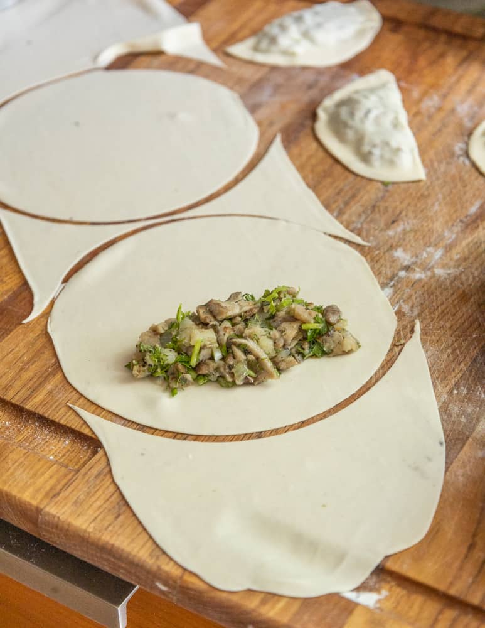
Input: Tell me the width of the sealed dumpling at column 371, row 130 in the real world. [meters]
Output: around 0.058 meters
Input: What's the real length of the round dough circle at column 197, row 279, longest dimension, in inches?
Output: around 5.8 inches
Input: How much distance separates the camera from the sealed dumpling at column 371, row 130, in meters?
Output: around 0.580 meters
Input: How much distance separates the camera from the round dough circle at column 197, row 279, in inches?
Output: around 19.8 inches
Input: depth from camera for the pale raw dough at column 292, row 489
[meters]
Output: around 0.426 meters
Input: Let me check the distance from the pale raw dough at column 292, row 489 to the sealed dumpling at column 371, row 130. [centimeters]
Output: around 22.5 centimeters
